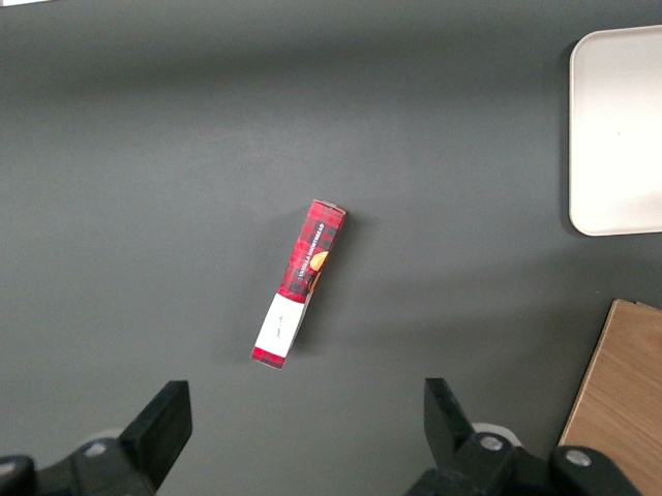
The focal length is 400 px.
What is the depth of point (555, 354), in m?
0.569
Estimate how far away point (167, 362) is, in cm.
59.1
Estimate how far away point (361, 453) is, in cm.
60.3
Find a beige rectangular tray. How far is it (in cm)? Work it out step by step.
Location: (622, 134)
Edge pixels: (615, 30), (615, 235)
Size in pixels = 235 − 30 = 205 px
Physical size ≈ 26.3 cm
Depth = focal length × physical size ÷ size in pixels = 400 × 26.3 ÷ 205 = 51.3 cm
